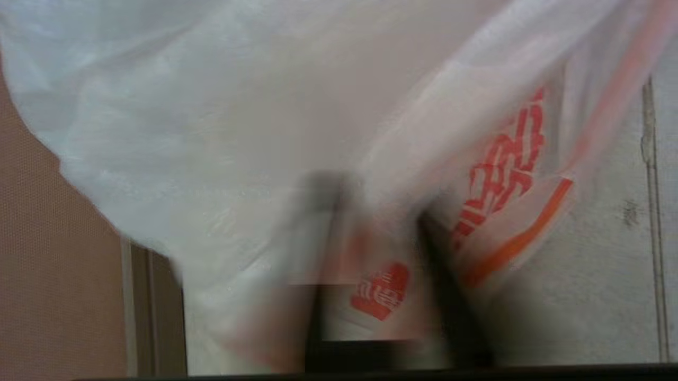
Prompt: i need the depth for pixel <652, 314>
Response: 127 millimeters

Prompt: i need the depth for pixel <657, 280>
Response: 125 millimeters

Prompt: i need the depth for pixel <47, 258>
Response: 229 millimeters

